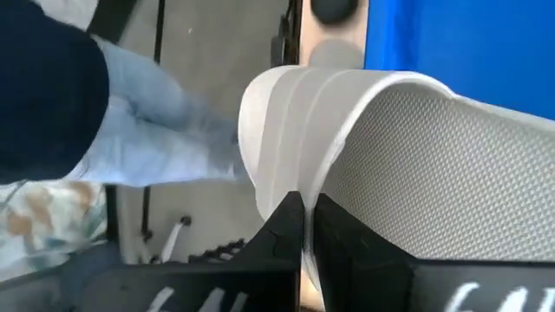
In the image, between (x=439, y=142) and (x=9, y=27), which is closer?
(x=439, y=142)

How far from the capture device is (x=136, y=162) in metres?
0.828

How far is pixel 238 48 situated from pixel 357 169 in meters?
1.678

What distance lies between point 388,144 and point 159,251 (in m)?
2.073

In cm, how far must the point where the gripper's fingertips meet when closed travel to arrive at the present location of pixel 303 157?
1.9

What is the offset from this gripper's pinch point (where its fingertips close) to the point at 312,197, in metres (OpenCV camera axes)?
(0.000, -0.004, -0.011)

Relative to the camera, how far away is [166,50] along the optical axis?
199.4cm

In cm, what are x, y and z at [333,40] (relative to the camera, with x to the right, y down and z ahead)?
(8.0, -18.6, 44.9)

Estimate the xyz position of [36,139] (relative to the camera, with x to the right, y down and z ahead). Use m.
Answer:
(-0.513, -0.036, 0.580)

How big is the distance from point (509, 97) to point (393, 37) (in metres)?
0.159

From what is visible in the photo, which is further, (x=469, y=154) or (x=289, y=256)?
(x=469, y=154)

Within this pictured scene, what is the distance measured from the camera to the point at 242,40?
165.8 cm

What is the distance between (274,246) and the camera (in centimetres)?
6.5

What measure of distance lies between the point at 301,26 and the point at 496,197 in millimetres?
443

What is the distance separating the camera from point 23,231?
165.2 cm

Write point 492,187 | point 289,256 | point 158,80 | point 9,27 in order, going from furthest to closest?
point 158,80, point 9,27, point 492,187, point 289,256

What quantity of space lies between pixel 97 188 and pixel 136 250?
1.736ft

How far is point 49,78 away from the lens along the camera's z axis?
1.872ft

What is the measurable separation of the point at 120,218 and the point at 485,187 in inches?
95.70

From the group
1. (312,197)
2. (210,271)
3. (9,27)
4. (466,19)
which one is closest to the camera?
(210,271)

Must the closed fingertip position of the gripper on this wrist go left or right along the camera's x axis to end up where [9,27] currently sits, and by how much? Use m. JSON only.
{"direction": "left", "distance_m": 0.507}

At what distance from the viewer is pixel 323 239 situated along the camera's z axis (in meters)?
0.081

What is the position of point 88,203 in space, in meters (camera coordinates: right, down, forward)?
(-1.357, 0.326, 1.941)

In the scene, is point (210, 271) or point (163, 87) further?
point (163, 87)

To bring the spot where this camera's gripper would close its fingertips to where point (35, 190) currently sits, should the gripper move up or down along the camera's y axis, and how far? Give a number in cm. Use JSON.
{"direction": "down", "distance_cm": 19.2}

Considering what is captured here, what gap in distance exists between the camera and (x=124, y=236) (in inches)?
81.93

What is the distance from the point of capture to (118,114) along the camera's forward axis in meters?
0.761
